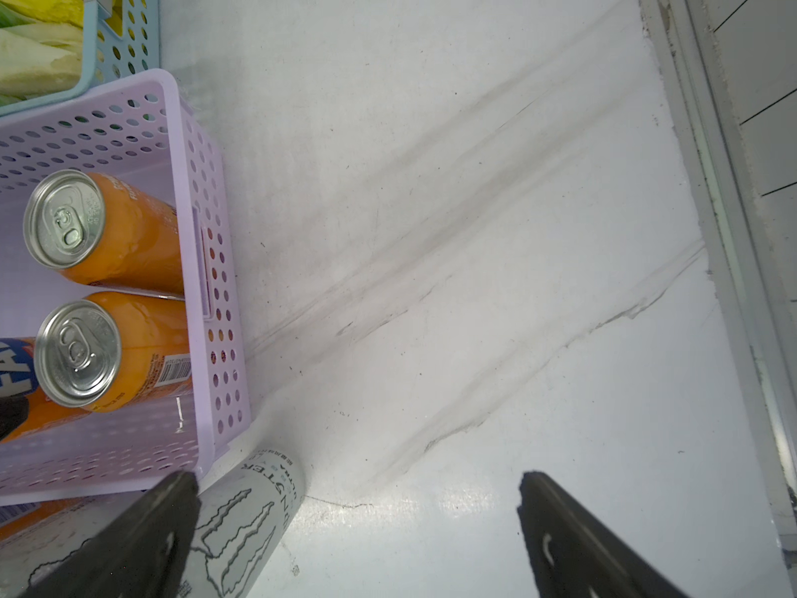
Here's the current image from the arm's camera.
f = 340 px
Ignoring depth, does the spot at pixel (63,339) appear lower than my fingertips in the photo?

No.

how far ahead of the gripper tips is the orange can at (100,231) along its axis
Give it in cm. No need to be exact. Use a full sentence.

The axial distance from the jaws to the orange can at (100,231) is 12 centimeters.

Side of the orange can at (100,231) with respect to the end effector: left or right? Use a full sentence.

In this image, the orange can at (100,231) sits on the gripper's left.

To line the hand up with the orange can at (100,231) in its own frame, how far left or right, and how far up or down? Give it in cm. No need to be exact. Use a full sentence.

It's 15 centimeters left and 4 centimeters up in the gripper's frame.

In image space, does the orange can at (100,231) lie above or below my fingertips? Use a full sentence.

In the photo, the orange can at (100,231) is above the fingertips.

